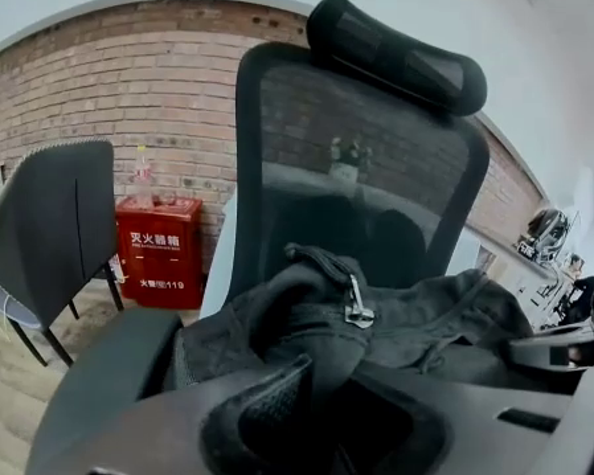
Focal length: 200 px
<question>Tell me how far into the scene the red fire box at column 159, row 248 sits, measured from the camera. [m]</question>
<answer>0.764 meters</answer>
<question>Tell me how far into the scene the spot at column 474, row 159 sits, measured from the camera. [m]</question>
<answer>0.322 meters</answer>
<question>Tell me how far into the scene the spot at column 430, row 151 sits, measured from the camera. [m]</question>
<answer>0.321 meters</answer>
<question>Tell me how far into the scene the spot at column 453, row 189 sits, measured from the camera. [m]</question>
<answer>0.340 meters</answer>
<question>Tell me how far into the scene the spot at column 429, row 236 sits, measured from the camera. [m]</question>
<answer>0.352 meters</answer>
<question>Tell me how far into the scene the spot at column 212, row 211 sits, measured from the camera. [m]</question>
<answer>0.942 meters</answer>
